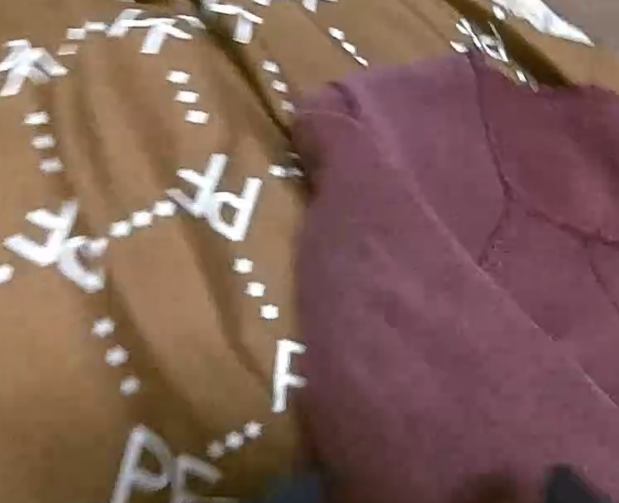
Quick one: depth of the surface at (227, 429)? 18.6 cm.
The surface at (389, 220) is how far from the camera? 21.1 cm.
Could you estimate how far the surface at (577, 126) is from the camera? 27.6 cm.
